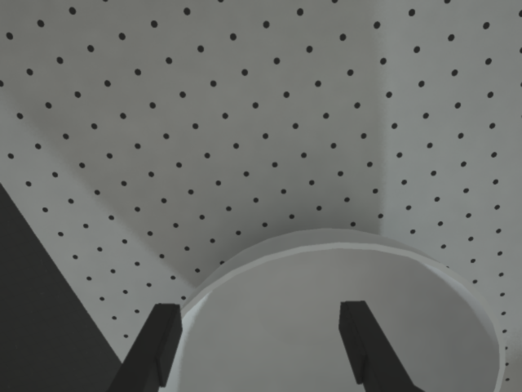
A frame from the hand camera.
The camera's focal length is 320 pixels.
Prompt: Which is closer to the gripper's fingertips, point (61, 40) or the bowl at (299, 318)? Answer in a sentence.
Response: Of the two candidates, point (61, 40) and the bowl at (299, 318), the one nearest the TCP is the bowl at (299, 318).

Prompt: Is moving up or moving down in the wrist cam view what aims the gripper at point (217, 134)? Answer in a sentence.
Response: Going by the hand-eye camera, the hand must shift toward point (217, 134) up.

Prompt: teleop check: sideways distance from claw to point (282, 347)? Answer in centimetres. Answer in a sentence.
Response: The side offset from the fingertips to point (282, 347) works out to 1.8 cm right.

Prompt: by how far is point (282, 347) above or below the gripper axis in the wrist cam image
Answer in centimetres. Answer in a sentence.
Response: Aligning the fingers with point (282, 347), as seen in the wrist camera, takes a vertical move of 11.4 cm down.

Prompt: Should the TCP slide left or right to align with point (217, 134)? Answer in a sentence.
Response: From the hand's current position, point (217, 134) is to the left.

